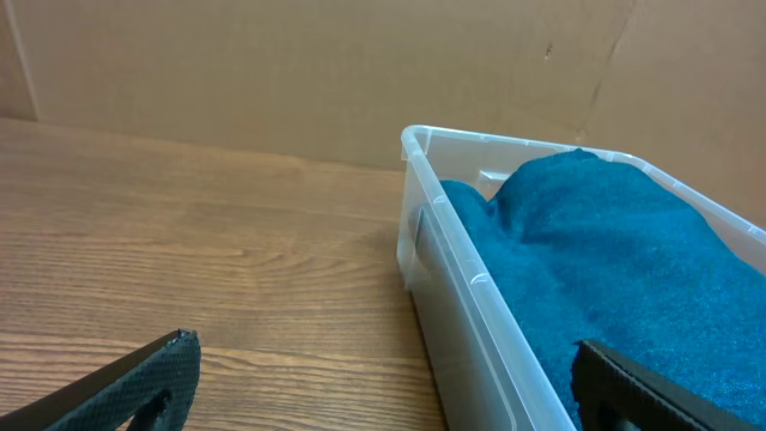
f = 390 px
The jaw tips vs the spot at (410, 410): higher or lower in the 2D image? Higher
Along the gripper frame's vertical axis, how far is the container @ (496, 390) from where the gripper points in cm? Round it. 7 cm down
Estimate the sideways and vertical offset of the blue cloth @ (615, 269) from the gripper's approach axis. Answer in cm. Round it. 15 cm right and 7 cm down
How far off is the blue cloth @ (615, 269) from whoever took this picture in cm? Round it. Approximately 25 cm
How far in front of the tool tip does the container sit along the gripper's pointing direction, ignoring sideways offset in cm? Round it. Approximately 5 cm
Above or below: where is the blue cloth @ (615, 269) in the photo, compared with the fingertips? Above
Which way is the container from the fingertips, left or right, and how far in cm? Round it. 5 cm right
